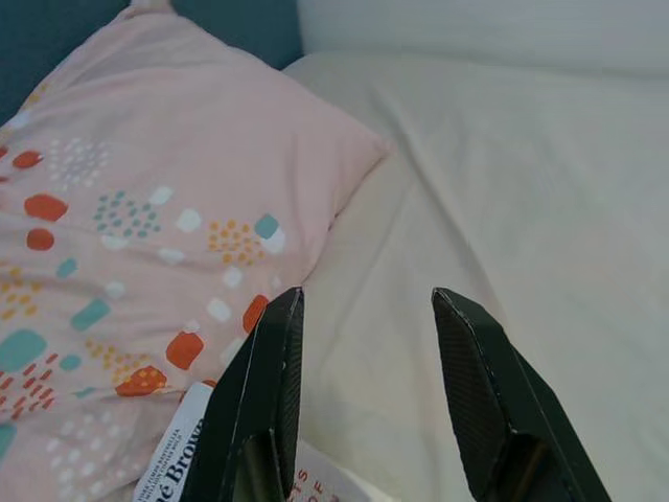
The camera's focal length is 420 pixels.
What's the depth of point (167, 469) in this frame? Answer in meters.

about 0.329 m

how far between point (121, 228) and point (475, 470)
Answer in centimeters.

about 35.8 cm

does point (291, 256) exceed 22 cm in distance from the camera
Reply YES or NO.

YES

